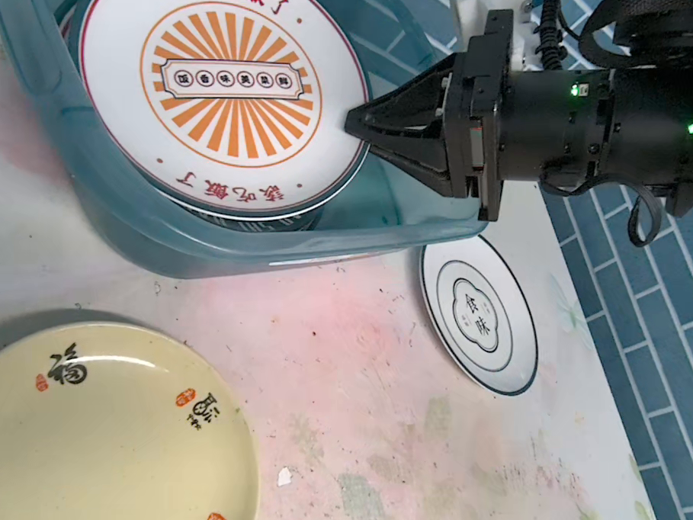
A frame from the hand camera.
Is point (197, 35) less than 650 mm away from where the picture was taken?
Yes.
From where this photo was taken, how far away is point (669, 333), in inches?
27.4
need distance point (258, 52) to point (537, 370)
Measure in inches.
16.5
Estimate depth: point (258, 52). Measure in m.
0.359
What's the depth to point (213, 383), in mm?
301
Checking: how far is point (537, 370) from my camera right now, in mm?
564
